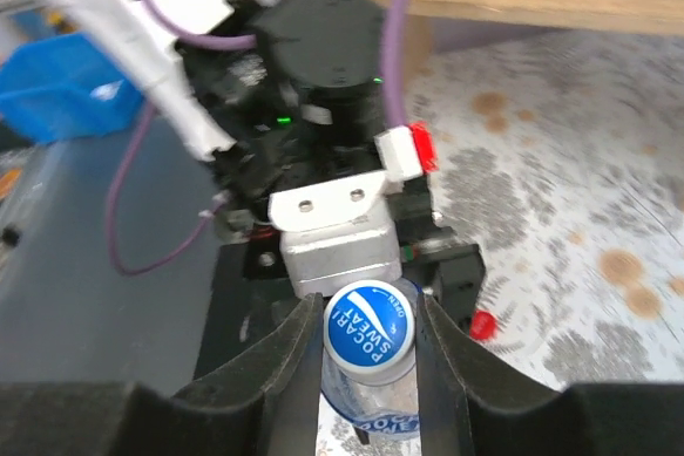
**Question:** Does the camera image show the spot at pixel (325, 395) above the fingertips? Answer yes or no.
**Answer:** No.

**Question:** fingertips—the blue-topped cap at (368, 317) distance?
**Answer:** Looks like 2.0 cm.

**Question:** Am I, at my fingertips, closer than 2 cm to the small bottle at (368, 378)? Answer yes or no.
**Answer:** no

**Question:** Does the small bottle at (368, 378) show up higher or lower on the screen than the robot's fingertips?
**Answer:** In the photo, the small bottle at (368, 378) appears lower than the robot's fingertips.

